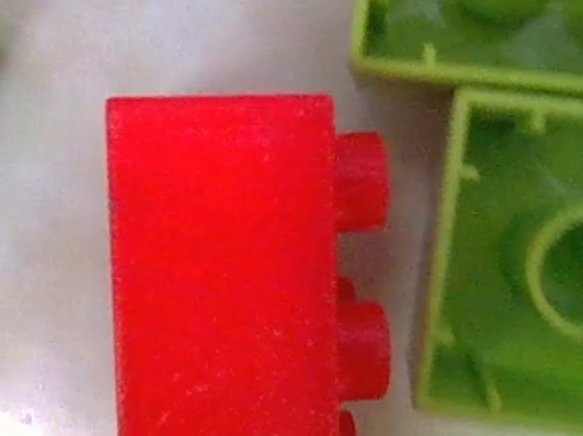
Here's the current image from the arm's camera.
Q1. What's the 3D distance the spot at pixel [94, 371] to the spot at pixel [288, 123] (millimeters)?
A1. 56

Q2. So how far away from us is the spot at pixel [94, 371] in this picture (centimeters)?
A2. 10.5

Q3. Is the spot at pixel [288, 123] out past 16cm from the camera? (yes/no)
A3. No.

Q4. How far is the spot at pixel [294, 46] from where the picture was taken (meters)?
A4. 0.099

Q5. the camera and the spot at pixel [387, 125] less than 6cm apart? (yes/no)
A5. No.

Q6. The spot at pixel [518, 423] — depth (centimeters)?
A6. 7.7

